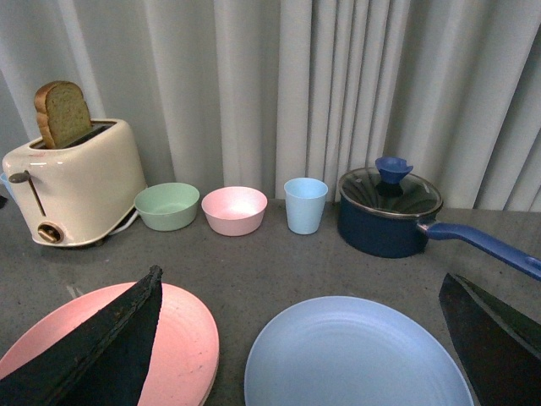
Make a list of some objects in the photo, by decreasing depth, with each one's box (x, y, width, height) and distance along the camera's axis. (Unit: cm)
green bowl: [134, 183, 65, 48]; 65.5 cm
pink bowl: [201, 187, 66, 49]; 64.2 cm
light blue cup: [284, 178, 44, 56]; 62.2 cm
bread slice: [34, 81, 58, 68]; 54.0 cm
blue pot with lid: [338, 157, 203, 124]; 50.9 cm
cream toaster: [3, 119, 143, 128]; 49.7 cm
light blue plate: [244, 296, 229, 110]; 38.8 cm
pink plate: [0, 283, 219, 123]; 36.5 cm

